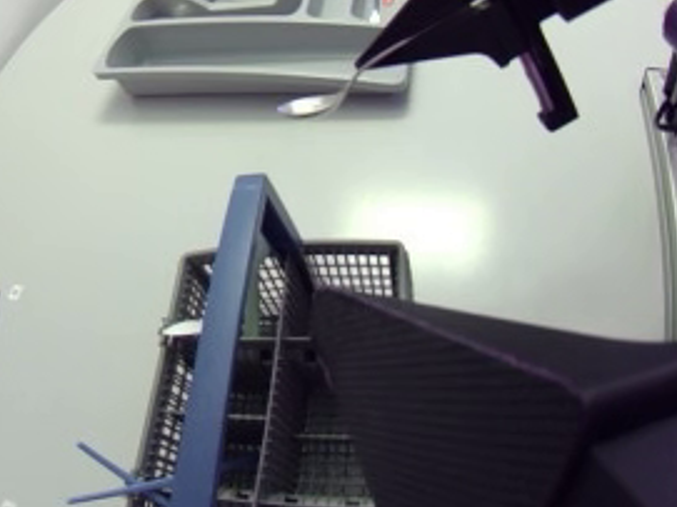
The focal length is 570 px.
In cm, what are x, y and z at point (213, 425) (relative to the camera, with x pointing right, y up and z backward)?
(-4.5, -6.9, -21.4)

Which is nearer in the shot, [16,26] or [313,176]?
[313,176]

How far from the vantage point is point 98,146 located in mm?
606

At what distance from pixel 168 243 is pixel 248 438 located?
0.816ft

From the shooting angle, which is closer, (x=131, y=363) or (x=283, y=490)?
(x=283, y=490)

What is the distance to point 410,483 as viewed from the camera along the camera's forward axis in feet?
0.272

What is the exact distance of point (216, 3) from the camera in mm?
662

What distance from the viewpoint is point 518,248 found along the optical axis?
0.468m

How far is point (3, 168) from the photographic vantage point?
0.618m

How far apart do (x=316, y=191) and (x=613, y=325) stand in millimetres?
296

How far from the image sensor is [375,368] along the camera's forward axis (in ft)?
0.294

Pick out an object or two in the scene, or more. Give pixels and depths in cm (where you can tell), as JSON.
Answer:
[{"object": "spoon", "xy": [326, 101]}, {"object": "basket", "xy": [253, 480]}, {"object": "tray", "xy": [231, 71], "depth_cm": 55.4}]

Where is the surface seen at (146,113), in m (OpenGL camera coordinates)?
(-0.223, 0.164, -0.621)

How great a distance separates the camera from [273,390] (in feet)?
1.046

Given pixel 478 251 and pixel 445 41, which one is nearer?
pixel 445 41

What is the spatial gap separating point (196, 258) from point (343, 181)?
0.199 metres

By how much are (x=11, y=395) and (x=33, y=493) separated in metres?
0.104

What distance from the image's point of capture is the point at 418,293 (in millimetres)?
464
